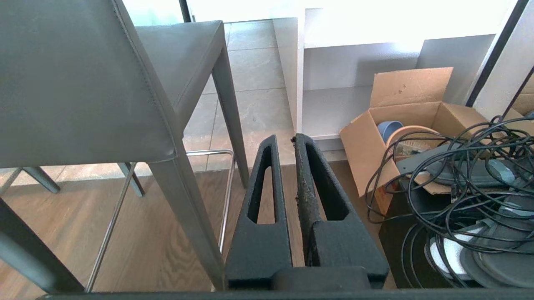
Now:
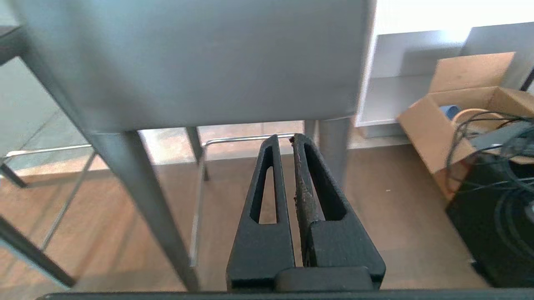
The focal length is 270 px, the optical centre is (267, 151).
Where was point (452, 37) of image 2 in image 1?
[406, 48]
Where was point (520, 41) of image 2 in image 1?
[464, 55]
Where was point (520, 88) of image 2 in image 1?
[466, 104]
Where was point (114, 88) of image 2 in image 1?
out of view
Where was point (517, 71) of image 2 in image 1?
[463, 86]
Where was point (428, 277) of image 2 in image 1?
out of view
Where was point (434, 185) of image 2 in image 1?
[373, 205]
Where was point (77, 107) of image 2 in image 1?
out of view
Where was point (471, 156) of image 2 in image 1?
[395, 180]
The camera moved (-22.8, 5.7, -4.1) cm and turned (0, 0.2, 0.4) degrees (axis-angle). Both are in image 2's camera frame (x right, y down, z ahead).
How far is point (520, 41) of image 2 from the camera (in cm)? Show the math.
Same point in image 1: (464, 55)
Lens distortion: small
Corrected for the turn = (464, 55) rotated by (0, -0.2, -0.4) degrees = (462, 54)
Parallax in x = 462 - 520 = -58 px
Pixels from centre = 462 - 267 = 195 px
Depth = (focal length · move right - pixels from centre · move ahead) / parallax = (270 · (-22.8) - 195 · (-4.1)) / (-58) = (-6156 - (-799.5)) / (-58) = -5356.5 / (-58) = 92.4 cm
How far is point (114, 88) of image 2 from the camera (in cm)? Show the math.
Same point in image 1: out of view, so can't triangulate
Depth ≈ 31.4 cm
